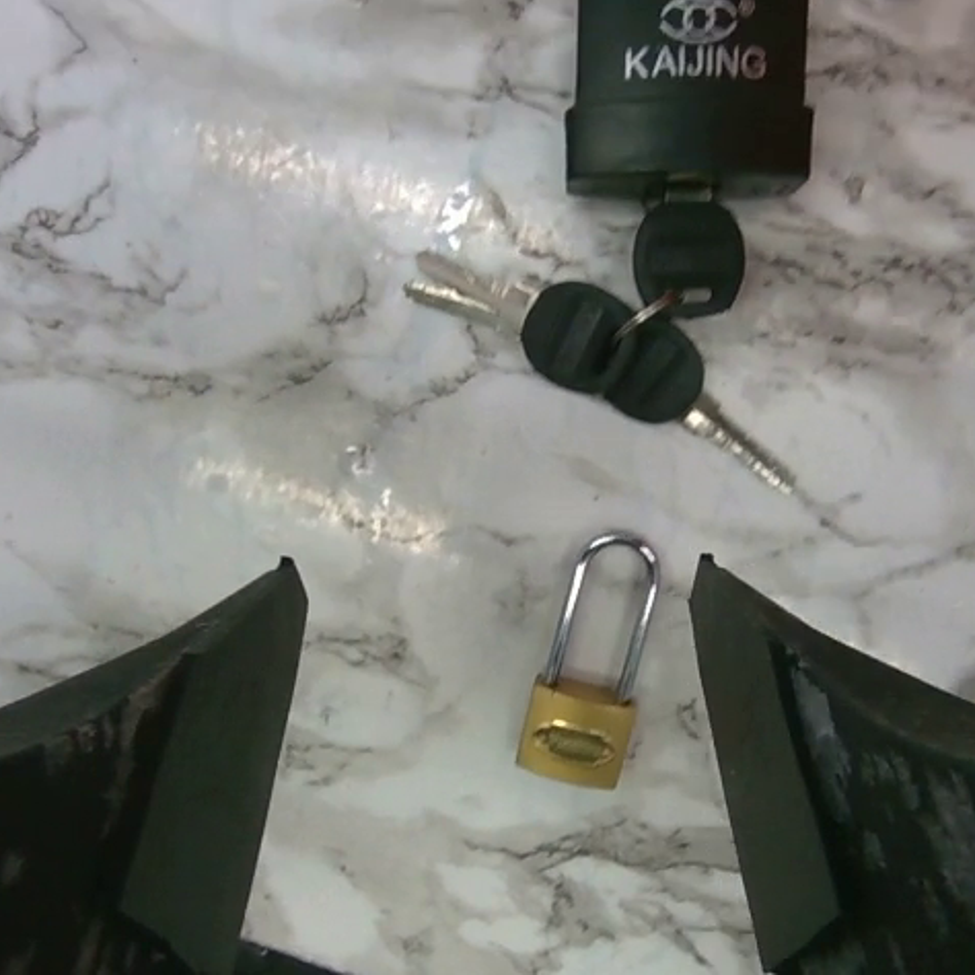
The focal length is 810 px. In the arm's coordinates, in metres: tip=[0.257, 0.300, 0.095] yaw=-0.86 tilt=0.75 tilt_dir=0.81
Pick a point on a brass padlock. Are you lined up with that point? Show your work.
Brass padlock: at (576, 733)
Spot straight below the gripper: (536, 520)
Error right in the image ~ 0.011 m
Error up in the image ~ -0.059 m
Image right, in the arm's axes = (cos(yaw), sin(yaw)) = (cos(-0.86), sin(-0.86)) = (0.652, -0.758)
Image up, in the arm's axes = (-sin(yaw), cos(yaw)) = (0.758, 0.652)
Move = error right * image right + error up * image up = 0.011 * (0.652, -0.758) + (-0.059) * (0.758, 0.652) = (-0.038, -0.047) m
Goal = tip + move = (0.257, 0.300) + (-0.038, -0.047) = (0.219, 0.253) m
Length of the move = sqrt((-0.038)**2 + (-0.047)**2) = 0.060 m
Lined up (within 0.02 m)? 0.060 >= 0.02, so no
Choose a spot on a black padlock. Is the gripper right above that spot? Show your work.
Black padlock: at (685, 75)
Spot straight below the gripper: (536, 520)
Error right in the image ~ 0.038 m
Error up in the image ~ 0.106 m
Image right, in the arm's axes = (cos(yaw), sin(yaw)) = (cos(-0.86), sin(-0.86)) = (0.652, -0.758)
Image up, in the arm's axes = (-sin(yaw), cos(yaw)) = (0.758, 0.652)
Move = error right * image right + error up * image up = 0.038 * (0.652, -0.758) + 0.106 * (0.758, 0.652) = (0.105, 0.040) m
Goal = tip + move = (0.257, 0.300) + (0.105, 0.040) = (0.362, 0.340) m
Length of the move = sqrt(0.105**2 + 0.040**2) = 0.112 m
Lined up (within 0.02 m)? 0.112 >= 0.02, so no
